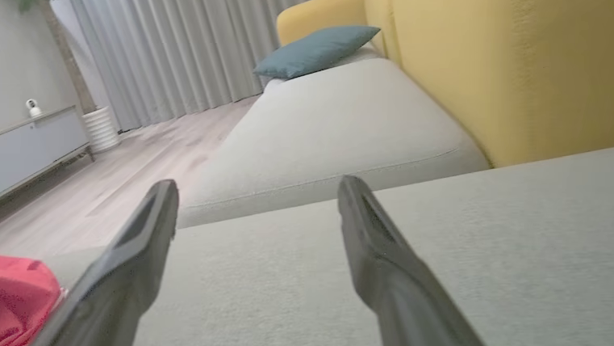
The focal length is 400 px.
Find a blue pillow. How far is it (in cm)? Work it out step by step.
Location: (304, 56)
Opposite edges: (264, 75), (370, 26)
Size in pixels = sqrt((370 - 264)**2 + (75 - 26)**2) = 117 px
True size ~ 52.4 cm
Depth = focal length * true size / size in pixels = 400 * 52.4 / 117 = 179.1 cm
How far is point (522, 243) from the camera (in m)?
0.303
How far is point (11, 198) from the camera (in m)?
2.903
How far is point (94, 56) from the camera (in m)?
4.147
